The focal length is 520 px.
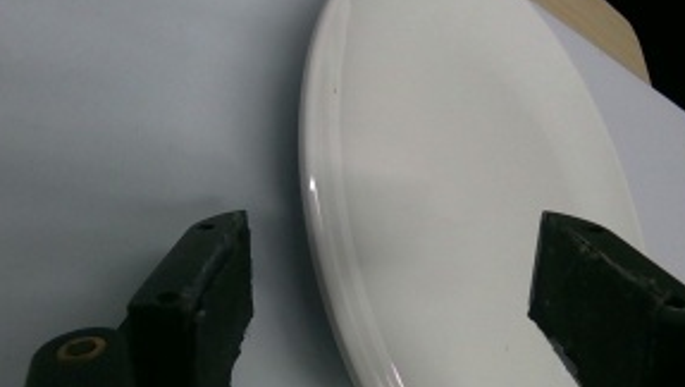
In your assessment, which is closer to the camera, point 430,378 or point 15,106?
point 15,106

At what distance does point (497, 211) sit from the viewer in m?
0.203

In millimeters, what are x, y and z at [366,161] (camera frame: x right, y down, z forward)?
(7, -10, 158)

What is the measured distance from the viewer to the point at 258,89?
137 millimetres

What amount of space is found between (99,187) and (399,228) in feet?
0.290

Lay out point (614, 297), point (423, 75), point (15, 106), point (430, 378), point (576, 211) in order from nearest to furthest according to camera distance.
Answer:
point (614, 297) → point (15, 106) → point (430, 378) → point (423, 75) → point (576, 211)

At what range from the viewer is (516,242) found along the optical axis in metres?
0.208

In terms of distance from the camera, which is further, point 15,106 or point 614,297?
point 15,106

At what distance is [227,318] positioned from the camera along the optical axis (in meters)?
0.080

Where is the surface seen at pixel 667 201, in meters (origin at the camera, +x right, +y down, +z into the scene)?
(0.235, 0.006, 0.370)

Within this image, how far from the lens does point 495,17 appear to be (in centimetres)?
22.3

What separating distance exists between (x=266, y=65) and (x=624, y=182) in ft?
0.662

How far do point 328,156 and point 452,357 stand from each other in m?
0.079

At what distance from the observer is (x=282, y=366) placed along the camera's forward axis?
121mm

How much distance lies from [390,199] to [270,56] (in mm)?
55

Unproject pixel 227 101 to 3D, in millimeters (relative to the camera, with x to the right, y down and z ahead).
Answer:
(-28, -23, 130)

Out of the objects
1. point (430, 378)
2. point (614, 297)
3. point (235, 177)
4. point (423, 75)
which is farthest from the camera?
point (423, 75)

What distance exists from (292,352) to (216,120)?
0.059m

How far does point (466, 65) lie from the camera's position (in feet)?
0.701

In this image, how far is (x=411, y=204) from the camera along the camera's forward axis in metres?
0.168

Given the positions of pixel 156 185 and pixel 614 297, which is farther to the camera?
pixel 156 185

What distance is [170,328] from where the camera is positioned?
0.208ft
